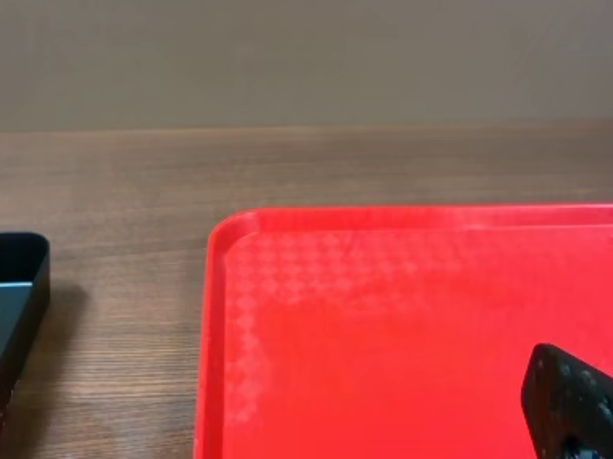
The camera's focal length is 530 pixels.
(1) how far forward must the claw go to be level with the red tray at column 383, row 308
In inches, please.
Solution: The red tray at column 383, row 308: 8.4 in.
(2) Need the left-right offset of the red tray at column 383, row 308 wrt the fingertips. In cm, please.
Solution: Looks like 8.1 cm right.
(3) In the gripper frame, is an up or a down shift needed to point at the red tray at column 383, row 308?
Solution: Move down.
